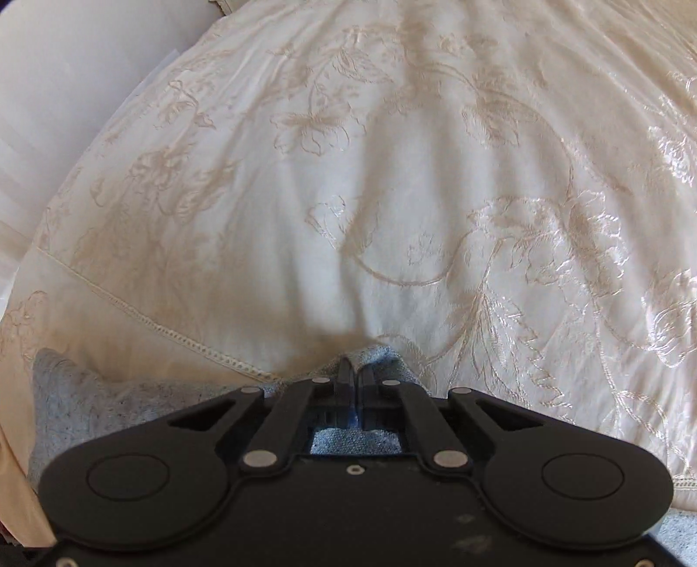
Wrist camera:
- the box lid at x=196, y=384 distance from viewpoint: Not in the image
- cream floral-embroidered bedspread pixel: x=392, y=183
